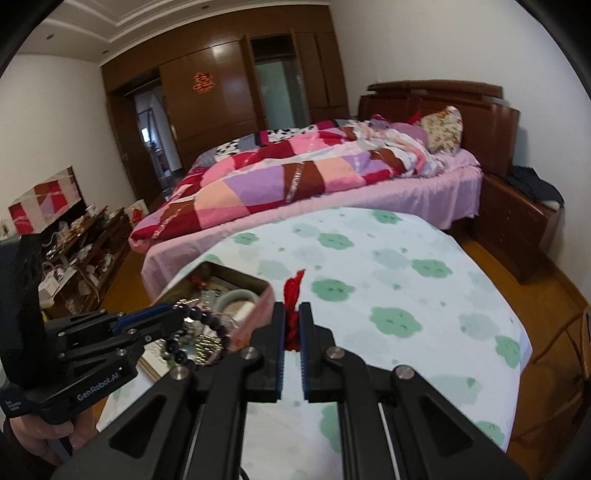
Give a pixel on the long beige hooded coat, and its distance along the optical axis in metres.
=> I can't see the long beige hooded coat here.
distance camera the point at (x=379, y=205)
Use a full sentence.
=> Measured from the camera, the point at (x=379, y=205) is 0.93 m away.
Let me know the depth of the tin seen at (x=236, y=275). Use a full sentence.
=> The depth of the tin seen at (x=236, y=275) is 0.34 m.
